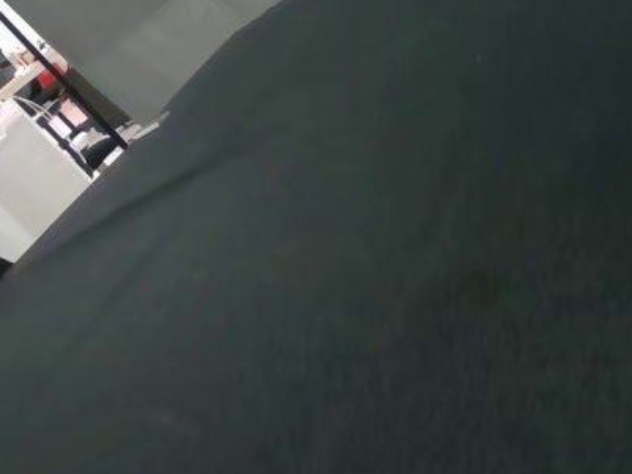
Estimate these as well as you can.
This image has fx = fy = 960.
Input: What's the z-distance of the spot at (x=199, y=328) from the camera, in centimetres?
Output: Its depth is about 33.9cm.
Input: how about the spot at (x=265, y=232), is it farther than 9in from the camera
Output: Yes.
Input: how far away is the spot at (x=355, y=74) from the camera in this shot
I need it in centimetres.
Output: The spot at (x=355, y=74) sits about 46.9cm away.
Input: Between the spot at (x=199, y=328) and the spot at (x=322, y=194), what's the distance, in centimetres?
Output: Roughly 6.9cm in a straight line.
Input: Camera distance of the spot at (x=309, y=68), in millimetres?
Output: Approximately 554mm.
